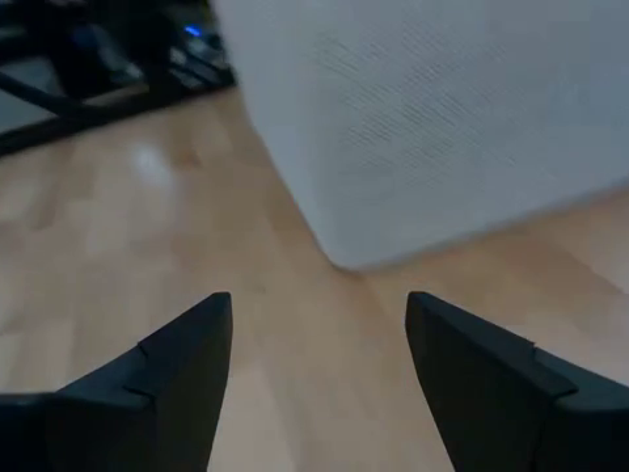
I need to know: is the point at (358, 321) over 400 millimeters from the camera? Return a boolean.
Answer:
false
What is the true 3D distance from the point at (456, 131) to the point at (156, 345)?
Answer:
233 millimeters
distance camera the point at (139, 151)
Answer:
568 millimeters
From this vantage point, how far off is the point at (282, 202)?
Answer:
402 millimeters
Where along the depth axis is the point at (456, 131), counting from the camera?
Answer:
260 millimeters
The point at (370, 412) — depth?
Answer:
226 millimeters
